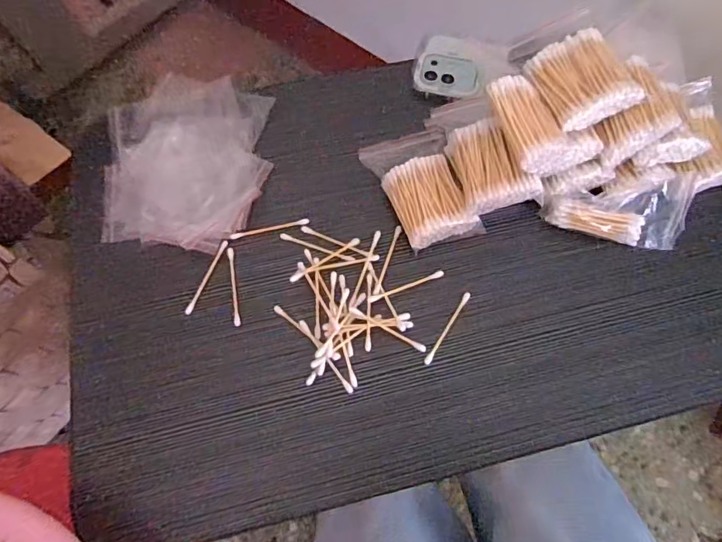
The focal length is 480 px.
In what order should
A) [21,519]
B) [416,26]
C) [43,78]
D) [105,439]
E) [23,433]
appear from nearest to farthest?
[21,519], [105,439], [23,433], [416,26], [43,78]

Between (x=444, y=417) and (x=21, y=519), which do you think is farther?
(x=444, y=417)

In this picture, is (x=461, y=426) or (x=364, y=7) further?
(x=364, y=7)

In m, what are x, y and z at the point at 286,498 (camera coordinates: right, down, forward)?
(-0.062, 0.194, 0.422)

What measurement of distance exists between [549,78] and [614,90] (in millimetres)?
51

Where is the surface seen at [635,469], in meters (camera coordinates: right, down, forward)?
(0.467, 0.337, 0.791)

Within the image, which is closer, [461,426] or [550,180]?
[550,180]

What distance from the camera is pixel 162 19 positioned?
1.173 meters

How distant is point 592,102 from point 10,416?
829 mm

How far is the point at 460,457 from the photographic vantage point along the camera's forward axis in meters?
0.446

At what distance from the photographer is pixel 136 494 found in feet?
1.250

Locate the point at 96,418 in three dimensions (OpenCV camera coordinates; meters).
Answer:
(-0.200, 0.112, 0.386)

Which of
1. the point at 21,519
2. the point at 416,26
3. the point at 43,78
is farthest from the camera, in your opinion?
the point at 43,78

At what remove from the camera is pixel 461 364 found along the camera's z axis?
0.468 meters

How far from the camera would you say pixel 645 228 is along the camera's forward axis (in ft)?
1.325

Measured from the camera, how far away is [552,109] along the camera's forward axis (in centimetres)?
36.8

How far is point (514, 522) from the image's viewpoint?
0.421 metres

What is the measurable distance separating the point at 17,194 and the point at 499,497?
0.556m

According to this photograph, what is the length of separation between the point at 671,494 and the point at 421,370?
615 millimetres

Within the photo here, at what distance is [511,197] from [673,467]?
2.303 ft

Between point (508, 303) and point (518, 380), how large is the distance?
7.6cm

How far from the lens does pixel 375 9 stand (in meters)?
0.885

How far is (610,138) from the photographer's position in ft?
1.234
